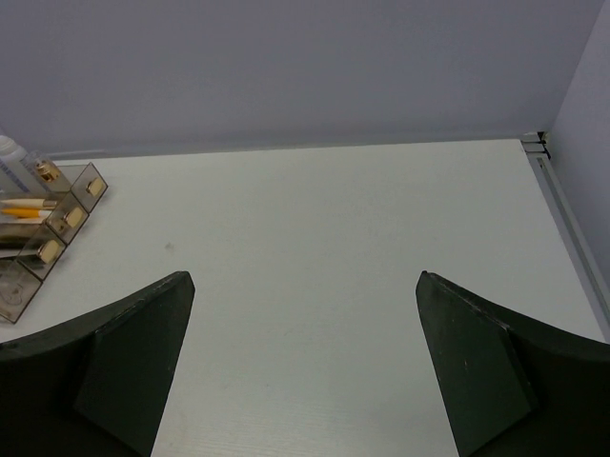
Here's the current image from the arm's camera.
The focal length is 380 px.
**Question:** Using depth, how far is point x=370, y=211 from point x=593, y=93?
**Answer:** roughly 0.377m

**Question:** Estimate depth: point x=170, y=182.
**Answer:** roughly 0.757m

**Question:** How far into the scene is point x=67, y=338, counting from the camera?
**Answer:** roughly 0.080m

**Question:** Tell me how far into the scene point x=352, y=289 sits, measured from the camera.
**Answer:** roughly 0.528m

**Question:** Which has more distance from the camera: point x=592, y=327 or point x=165, y=65?
**Answer:** point x=165, y=65

**Question:** Tell me how far into the scene point x=370, y=211 sits, measured from the camera.
**Answer:** roughly 0.620m

**Question:** Estimate the distance from the camera to point x=593, y=93.
**Answer:** roughly 0.560m

**Question:** how far point x=67, y=338 from point x=352, y=289
**Answer:** roughly 0.468m

